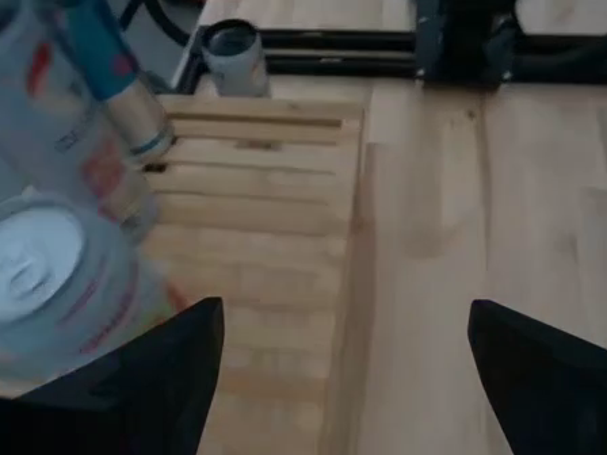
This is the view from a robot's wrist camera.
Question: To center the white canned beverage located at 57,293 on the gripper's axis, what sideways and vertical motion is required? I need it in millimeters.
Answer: In the end effector's frame, pointing the fingers straight at the white canned beverage located at 57,293 calls for a shift of 113 millimetres left and 21 millimetres down.

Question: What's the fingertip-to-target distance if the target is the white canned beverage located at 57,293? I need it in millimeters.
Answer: The gap between the jaw tips and the white canned beverage located at 57,293 is about 130 millimetres.

